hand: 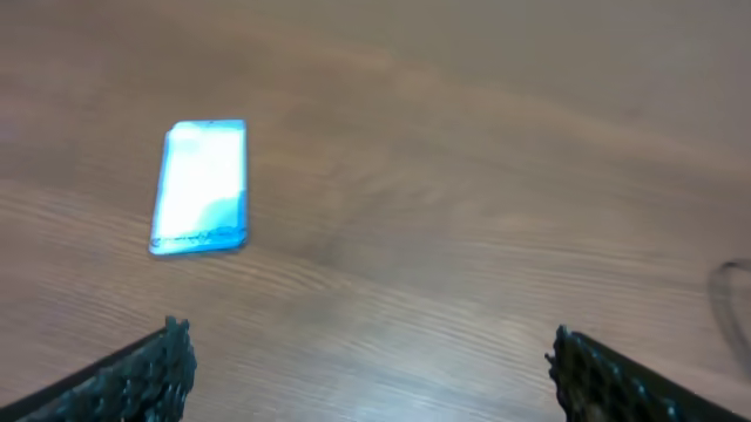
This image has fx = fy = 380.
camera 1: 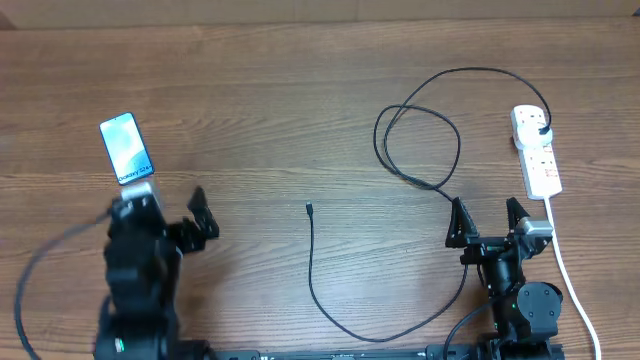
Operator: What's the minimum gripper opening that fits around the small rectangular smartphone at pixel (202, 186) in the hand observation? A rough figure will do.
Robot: About 8 cm.
